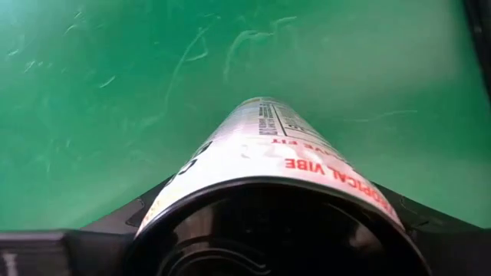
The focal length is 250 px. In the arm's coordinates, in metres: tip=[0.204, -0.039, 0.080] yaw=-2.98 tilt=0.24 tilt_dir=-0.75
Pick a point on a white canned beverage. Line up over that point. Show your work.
White canned beverage: at (268, 154)
Going straight down, the gripper lands at: (268, 181)
Offset right in the picture ~ 0.002 m
Offset up in the picture ~ 0.020 m
Picture right, in the arm's axes = (cos(yaw), sin(yaw)) = (cos(-2.98), sin(-2.98)) = (-0.987, -0.161)
Picture up, in the arm's axes = (-sin(yaw), cos(yaw)) = (0.161, -0.987)
Move = offset right * picture right + offset up * picture up = 0.002 * (-0.987, -0.161) + 0.020 * (0.161, -0.987) = (0.001, -0.020) m
Target = tip + move = (0.204, -0.039) + (0.001, -0.020) = (0.205, -0.059) m
Length of the move = sqrt(0.001**2 + (-0.020)**2) = 0.02002 m
Already lined up (within 0.02 m)? 0.02002 >= 0.02, so no
